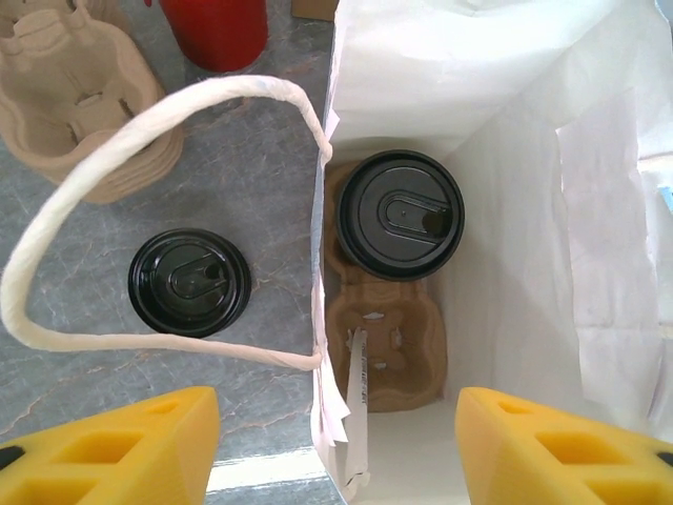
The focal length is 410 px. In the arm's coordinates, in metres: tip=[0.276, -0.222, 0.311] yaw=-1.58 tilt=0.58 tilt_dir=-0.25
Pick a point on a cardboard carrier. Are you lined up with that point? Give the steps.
Cardboard carrier: pixel (387, 342)
Going straight down, the gripper lands at: (319, 374)
Gap right in the picture ~ 0.089 m
Gap up in the picture ~ -0.018 m (measured in the arm's xy plane; from this camera angle, the point appears above the landing spot)
Picture right, in the arm's axes = (cos(yaw), sin(yaw)) = (cos(-1.58), sin(-1.58)) = (-0.009, -1.000)
Picture up, in the arm's axes = (-sin(yaw), cos(yaw)) = (1.000, -0.009)
Move = gap right * picture right + gap up * picture up = 0.089 * (-0.009, -1.000) + (-0.018) * (1.000, -0.009) = (-0.019, -0.089) m
Goal = tip + move = (0.276, -0.222) + (-0.019, -0.089) = (0.257, -0.311) m
Length of the move = sqrt((-0.019)**2 + (-0.089)**2) = 0.091 m
Lined up (within 0.02 m)? 0.091 >= 0.02, so no
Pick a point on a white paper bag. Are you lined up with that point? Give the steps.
White paper bag: pixel (505, 106)
Going straight down, the gripper lands at: (319, 374)
Gap right in the picture ~ 0.126 m
Gap up in the picture ~ 0.140 m
Picture right, in the arm's axes = (cos(yaw), sin(yaw)) = (cos(-1.58), sin(-1.58)) = (-0.009, -1.000)
Picture up, in the arm's axes = (-sin(yaw), cos(yaw)) = (1.000, -0.009)
Move = gap right * picture right + gap up * picture up = 0.126 * (-0.009, -1.000) + 0.140 * (1.000, -0.009) = (0.139, -0.127) m
Goal = tip + move = (0.276, -0.222) + (0.139, -0.127) = (0.415, -0.349) m
Length of the move = sqrt(0.139**2 + (-0.127)**2) = 0.188 m
Lined up (within 0.02 m)? 0.188 >= 0.02, so no
